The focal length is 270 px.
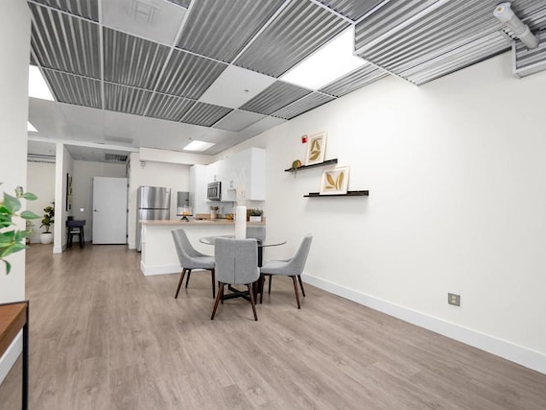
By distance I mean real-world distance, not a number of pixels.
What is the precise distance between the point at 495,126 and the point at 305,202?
262 cm

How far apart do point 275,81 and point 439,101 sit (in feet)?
6.12

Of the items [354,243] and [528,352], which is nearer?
[528,352]

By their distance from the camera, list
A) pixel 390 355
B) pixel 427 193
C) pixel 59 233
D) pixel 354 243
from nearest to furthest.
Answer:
1. pixel 390 355
2. pixel 427 193
3. pixel 354 243
4. pixel 59 233

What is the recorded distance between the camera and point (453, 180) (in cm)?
256

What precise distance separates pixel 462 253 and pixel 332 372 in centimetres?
161

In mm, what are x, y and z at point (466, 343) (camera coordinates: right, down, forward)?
(1739, 1237, 2403)

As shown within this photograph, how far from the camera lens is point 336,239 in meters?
3.83

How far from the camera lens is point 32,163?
28.2ft

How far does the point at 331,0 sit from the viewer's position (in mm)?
2073

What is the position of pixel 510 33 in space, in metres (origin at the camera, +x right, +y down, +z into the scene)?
(1.76, -1.27, 1.98)

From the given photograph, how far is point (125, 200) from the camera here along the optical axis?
349 inches

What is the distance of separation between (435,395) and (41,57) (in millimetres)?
4700

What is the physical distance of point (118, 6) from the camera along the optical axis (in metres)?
2.22

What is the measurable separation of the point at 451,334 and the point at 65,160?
8.72 meters

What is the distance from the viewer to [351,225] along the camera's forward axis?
3590mm

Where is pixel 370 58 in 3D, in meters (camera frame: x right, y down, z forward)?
(0.90, -1.34, 2.47)

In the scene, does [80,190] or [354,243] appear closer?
[354,243]

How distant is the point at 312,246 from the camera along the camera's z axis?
427 centimetres

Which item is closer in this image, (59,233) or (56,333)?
(56,333)

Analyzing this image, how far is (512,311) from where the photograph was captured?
216 centimetres

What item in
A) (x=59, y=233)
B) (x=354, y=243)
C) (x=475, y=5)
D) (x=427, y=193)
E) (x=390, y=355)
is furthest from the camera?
(x=59, y=233)

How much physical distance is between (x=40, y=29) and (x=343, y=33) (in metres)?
2.73
